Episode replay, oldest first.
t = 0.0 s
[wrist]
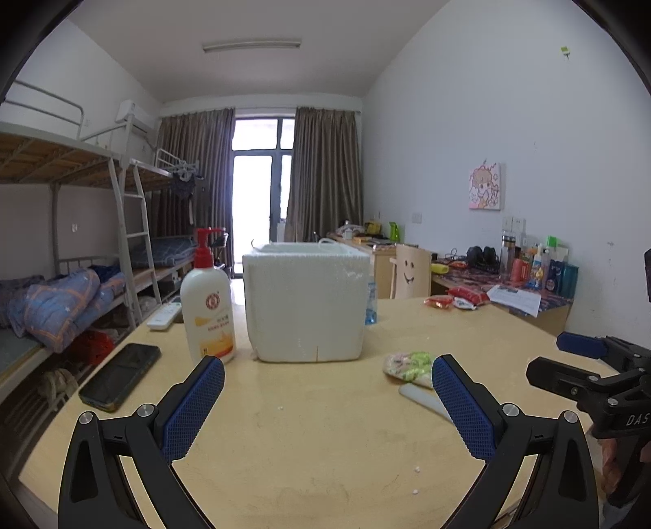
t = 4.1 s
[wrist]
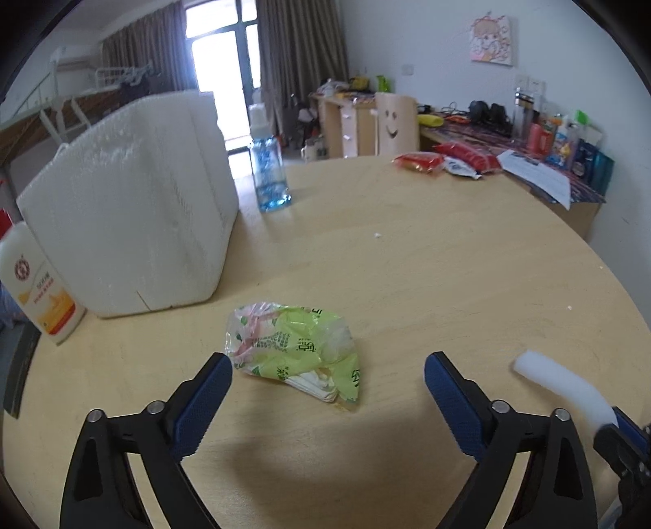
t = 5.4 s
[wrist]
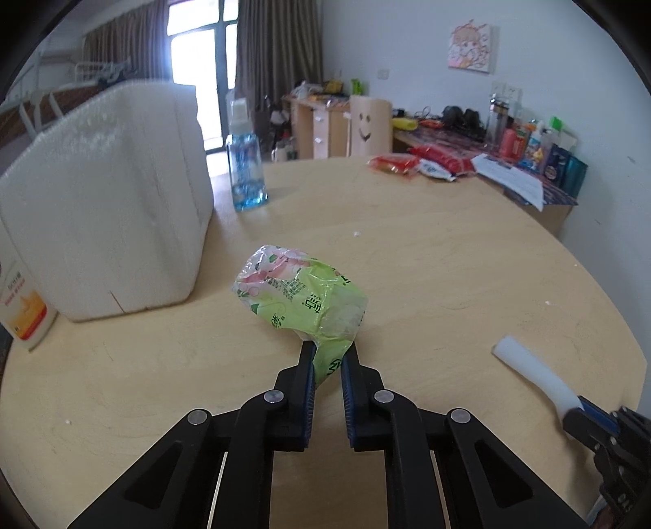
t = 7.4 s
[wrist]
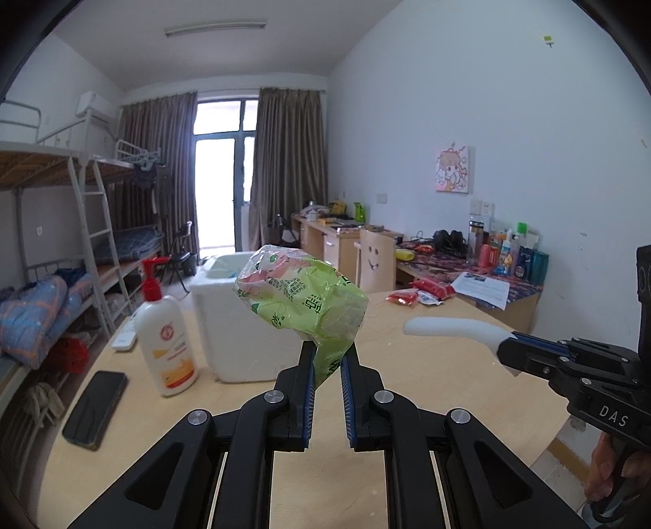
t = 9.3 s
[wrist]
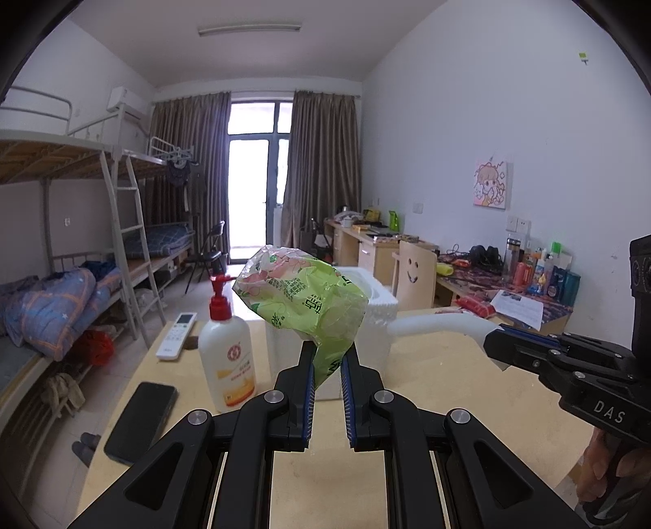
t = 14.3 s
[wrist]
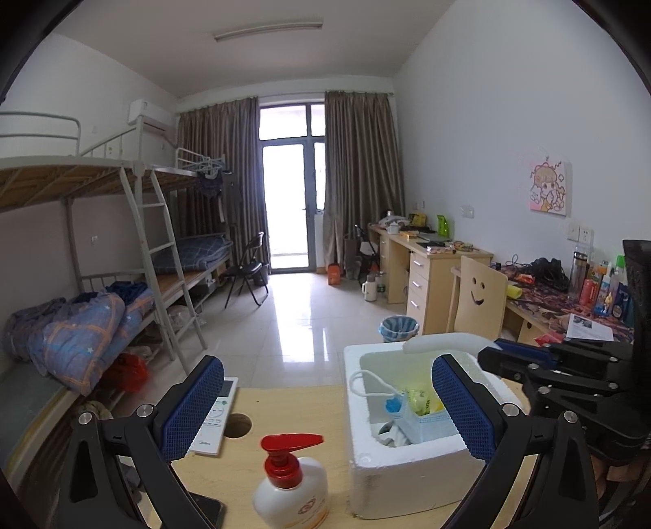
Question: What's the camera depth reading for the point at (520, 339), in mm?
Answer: I'd say 732 millimeters.

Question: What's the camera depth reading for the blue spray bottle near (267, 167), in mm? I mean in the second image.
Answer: Estimated at 255 millimeters.

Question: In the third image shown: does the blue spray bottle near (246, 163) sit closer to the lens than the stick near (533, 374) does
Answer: no

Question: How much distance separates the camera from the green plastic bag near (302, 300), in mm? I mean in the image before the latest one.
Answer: The green plastic bag near (302, 300) sits about 111 millimeters away.

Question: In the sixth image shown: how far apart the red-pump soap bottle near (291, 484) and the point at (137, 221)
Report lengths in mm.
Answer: The distance is about 1599 millimeters.

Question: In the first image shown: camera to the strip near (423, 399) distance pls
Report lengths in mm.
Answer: Approximately 272 millimeters.

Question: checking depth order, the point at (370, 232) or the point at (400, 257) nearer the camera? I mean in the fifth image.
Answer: The point at (400, 257), by the look of it.

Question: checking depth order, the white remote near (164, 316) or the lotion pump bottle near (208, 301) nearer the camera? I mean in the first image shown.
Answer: That would be the lotion pump bottle.

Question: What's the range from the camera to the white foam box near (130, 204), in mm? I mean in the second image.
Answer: Estimated at 117 millimeters.

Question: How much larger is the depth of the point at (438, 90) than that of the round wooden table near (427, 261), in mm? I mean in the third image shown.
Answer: Looks like 789 millimeters.

